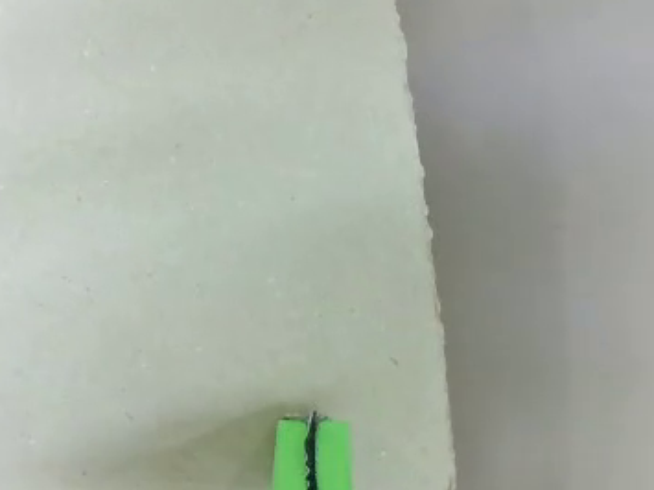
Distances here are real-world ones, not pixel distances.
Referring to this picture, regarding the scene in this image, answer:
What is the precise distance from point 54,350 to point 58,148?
0.04 m

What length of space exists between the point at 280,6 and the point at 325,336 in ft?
0.21

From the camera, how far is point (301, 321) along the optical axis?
13.1 centimetres

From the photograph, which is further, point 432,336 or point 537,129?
point 537,129

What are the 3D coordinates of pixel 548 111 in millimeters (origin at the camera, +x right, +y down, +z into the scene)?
(74, -45, 212)

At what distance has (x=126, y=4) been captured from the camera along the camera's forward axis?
11.4 centimetres

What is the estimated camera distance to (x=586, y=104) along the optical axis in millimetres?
211

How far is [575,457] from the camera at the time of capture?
0.24 metres

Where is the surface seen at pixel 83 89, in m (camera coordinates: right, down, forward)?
(-0.045, -0.029, 0.116)

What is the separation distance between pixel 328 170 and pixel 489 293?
122mm

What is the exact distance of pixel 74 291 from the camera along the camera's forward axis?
0.410 feet

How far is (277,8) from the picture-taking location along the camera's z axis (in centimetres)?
11.7

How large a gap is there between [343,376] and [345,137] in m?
0.05

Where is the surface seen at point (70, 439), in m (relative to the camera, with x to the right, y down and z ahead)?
(-0.055, 0.041, 0.132)

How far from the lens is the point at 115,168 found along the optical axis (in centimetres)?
12.1

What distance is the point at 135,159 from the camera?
121 millimetres

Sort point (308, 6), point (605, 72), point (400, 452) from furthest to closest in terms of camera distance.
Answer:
point (605, 72), point (400, 452), point (308, 6)

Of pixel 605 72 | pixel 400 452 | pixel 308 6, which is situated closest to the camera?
pixel 308 6

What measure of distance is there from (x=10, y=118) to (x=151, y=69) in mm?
29

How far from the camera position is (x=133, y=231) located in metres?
0.12

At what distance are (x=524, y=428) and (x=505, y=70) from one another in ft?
0.43

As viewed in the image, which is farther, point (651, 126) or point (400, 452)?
point (651, 126)
